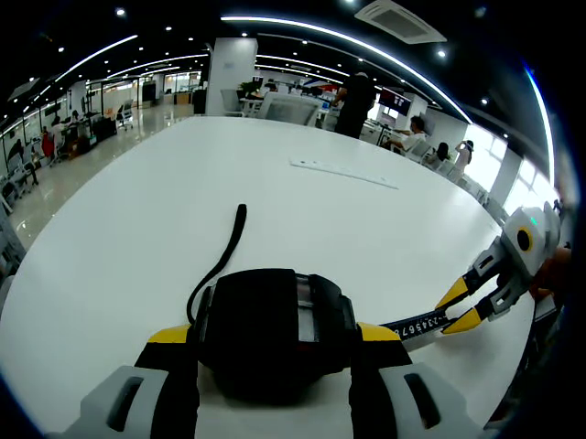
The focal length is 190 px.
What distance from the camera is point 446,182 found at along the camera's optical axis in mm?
875

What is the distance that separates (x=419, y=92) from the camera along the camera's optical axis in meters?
3.83

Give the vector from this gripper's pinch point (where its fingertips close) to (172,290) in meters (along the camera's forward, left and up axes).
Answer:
(0.034, 0.103, 0.005)

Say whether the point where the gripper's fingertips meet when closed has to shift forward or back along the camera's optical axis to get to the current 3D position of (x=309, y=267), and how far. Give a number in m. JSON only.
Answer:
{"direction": "forward", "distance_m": 0.085}

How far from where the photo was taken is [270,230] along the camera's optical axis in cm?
23.3

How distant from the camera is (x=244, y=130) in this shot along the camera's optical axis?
59.5 cm

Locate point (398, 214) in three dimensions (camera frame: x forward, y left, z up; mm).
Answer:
(340, -234, 35)

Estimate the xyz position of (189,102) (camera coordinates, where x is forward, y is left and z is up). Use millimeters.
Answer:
(4384, 2807, 3872)

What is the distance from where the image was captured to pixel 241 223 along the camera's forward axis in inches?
8.96

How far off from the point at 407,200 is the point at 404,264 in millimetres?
263

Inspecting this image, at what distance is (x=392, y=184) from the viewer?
470mm

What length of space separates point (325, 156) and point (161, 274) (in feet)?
1.61

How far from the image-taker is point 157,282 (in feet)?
0.50

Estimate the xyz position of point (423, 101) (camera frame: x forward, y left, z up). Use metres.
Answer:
(3.954, -4.600, 4.272)

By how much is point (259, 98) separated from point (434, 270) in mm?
3655

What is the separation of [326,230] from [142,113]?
6.29m

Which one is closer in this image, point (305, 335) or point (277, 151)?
point (305, 335)

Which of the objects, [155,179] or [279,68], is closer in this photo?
[155,179]

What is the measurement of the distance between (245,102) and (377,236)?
3.45m

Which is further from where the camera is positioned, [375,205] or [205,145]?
[205,145]

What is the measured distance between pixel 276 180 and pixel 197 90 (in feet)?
20.06

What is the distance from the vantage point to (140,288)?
14.0 centimetres

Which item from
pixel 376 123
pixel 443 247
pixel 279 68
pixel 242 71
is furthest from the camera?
pixel 279 68

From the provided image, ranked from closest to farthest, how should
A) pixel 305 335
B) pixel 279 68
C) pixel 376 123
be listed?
1. pixel 305 335
2. pixel 376 123
3. pixel 279 68

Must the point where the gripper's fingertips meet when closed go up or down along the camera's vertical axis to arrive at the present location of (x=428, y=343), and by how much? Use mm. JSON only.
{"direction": "down", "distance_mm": 64}

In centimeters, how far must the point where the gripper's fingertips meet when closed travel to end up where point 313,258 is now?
10.6

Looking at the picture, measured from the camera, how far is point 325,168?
0.43 m
